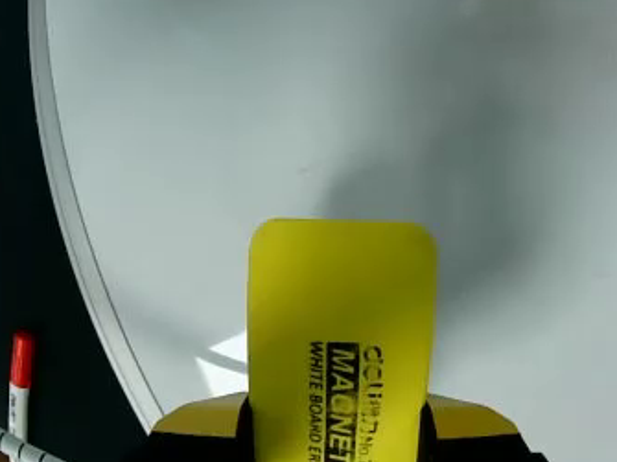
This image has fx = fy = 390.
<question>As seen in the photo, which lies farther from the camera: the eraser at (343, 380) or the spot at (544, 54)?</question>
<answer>the spot at (544, 54)</answer>
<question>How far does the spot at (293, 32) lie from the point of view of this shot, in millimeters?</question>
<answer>~178 millimeters</answer>
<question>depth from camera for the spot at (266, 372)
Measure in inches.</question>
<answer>~3.5 inches</answer>
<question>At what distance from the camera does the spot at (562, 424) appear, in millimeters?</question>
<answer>~160 millimeters</answer>
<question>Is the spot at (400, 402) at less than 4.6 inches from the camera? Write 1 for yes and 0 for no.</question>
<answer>1</answer>
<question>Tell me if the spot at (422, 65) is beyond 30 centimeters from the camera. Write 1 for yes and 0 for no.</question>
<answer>0</answer>
